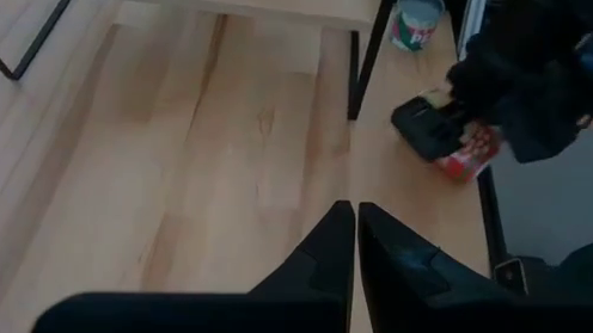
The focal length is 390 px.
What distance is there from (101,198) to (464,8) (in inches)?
20.97

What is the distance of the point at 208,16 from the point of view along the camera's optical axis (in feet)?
1.78

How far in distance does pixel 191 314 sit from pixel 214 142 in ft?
1.37

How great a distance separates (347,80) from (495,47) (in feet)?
0.75

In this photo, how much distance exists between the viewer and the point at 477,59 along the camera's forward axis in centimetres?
30.7

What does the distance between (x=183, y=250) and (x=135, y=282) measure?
0.05m

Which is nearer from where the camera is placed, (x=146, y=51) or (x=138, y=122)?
(x=138, y=122)

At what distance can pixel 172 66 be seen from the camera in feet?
1.62

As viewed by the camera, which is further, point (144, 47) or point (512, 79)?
point (144, 47)

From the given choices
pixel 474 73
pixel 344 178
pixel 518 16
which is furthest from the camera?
pixel 344 178

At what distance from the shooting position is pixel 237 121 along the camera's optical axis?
46.0cm

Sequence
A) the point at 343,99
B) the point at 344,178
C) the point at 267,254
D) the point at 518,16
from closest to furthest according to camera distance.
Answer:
the point at 518,16
the point at 267,254
the point at 344,178
the point at 343,99

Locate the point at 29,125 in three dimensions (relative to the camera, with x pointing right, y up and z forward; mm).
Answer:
(-291, 45, 442)

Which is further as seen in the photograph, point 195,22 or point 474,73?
point 195,22

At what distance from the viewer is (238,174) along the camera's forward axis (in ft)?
1.40

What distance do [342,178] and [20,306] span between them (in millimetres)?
318

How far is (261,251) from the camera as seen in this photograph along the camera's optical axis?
38.7cm

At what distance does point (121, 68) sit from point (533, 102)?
454 mm

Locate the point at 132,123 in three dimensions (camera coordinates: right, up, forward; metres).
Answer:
(-0.185, 0.049, 0.451)

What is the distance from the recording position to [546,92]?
0.28 meters

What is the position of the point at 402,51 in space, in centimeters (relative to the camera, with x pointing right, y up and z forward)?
(14.9, 16.2, 53.2)

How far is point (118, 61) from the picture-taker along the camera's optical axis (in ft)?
1.62

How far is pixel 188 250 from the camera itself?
0.39 m
